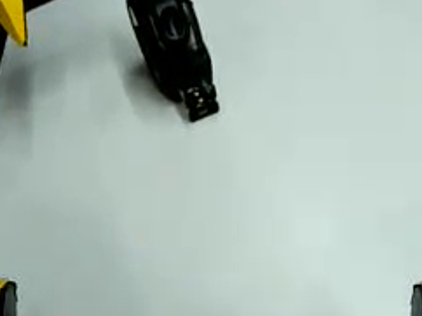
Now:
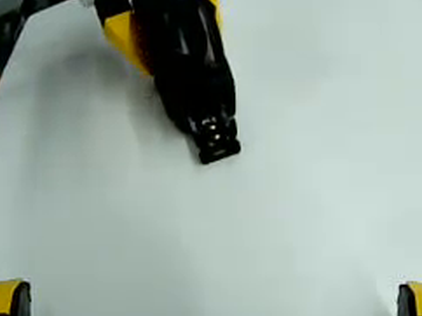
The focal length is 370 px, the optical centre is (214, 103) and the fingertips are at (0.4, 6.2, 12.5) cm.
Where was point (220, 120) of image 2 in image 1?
[202, 89]
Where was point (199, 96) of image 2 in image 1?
[186, 73]
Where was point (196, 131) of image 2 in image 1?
[184, 98]
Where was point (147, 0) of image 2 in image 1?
out of view
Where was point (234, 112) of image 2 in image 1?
[212, 81]
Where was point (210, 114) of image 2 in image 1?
[194, 84]
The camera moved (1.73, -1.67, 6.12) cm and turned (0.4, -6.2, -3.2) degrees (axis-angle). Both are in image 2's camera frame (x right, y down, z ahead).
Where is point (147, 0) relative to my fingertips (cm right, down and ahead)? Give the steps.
In image 1: out of view, so can't triangulate
Depth ≈ 20.9 cm
Right of the camera ≈ -3.9 cm
Down from the camera ≈ -6.0 cm
From the fingertips = (right, down, depth) - fingertips = (-3.9, -6.0, 20.9) - (0.4, 6.2, 12.5) = (-4.3, -12.2, 8.4) cm
Is that point where the fingertips would close? no
